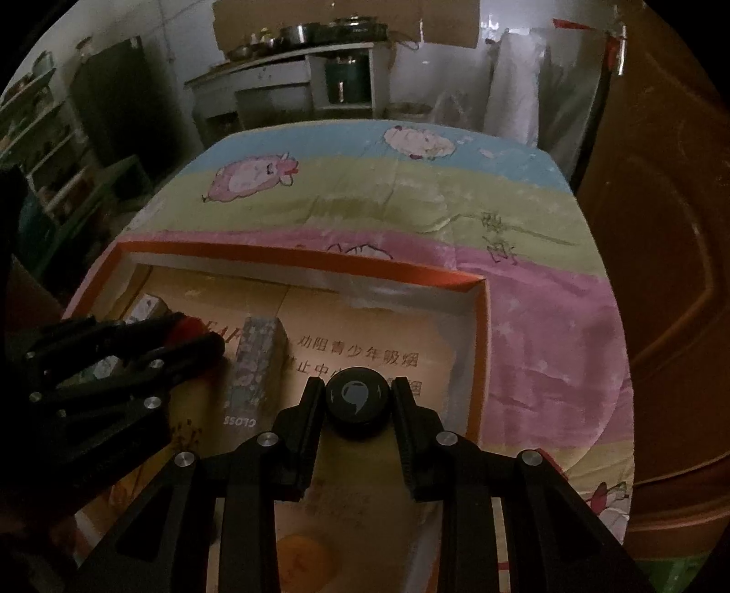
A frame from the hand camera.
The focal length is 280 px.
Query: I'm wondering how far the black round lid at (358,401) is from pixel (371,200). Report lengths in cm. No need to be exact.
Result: 17 cm.
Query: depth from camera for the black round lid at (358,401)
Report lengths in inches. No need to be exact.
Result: 4 in.
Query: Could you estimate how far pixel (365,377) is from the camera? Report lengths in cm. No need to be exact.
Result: 12 cm.
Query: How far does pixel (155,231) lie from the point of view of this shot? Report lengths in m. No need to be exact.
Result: 0.24 m.
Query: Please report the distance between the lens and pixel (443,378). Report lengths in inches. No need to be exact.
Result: 5 in.
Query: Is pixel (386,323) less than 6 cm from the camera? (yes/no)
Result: No.
